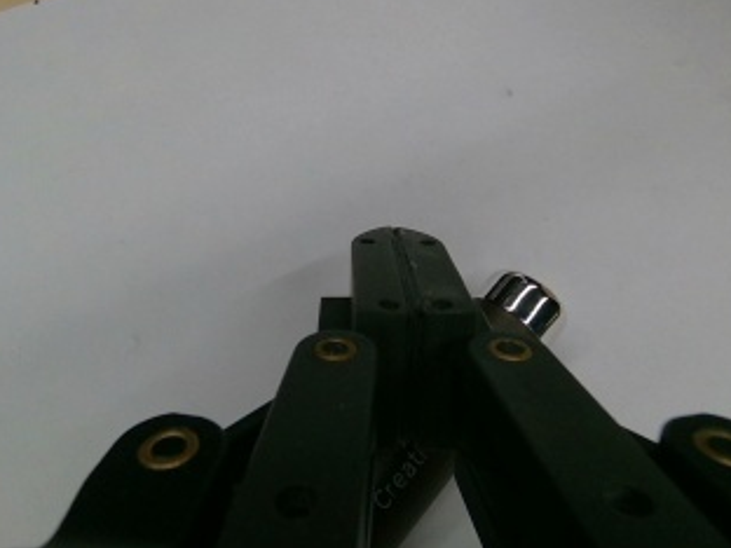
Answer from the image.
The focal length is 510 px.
viewer distance to the surface at column 36, row 279 (cm):
12.9
the chrome-capped rod at column 523, row 305 camera depth (cm):
9.8
Distance (the surface at column 540, row 436, the chrome-capped rod at column 523, row 305) (cm):
4.3
